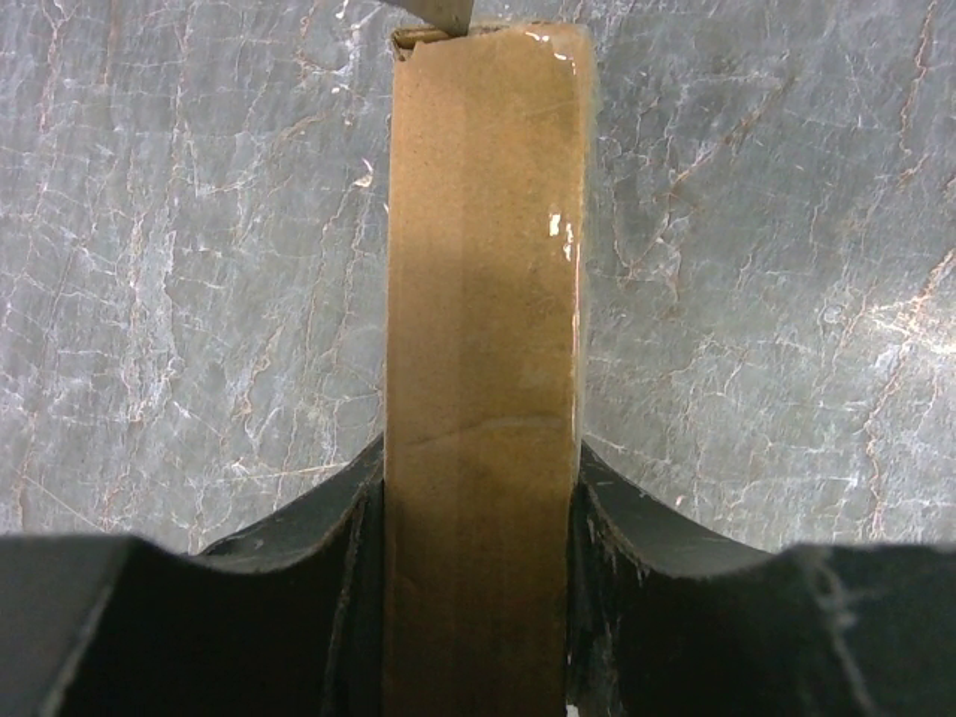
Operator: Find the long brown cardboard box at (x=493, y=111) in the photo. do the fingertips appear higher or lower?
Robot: Lower
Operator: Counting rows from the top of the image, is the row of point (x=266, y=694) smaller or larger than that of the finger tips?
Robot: Larger
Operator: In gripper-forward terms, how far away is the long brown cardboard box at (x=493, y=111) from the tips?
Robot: 1.0 centimeters
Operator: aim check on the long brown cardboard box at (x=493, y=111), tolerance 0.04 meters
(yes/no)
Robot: No
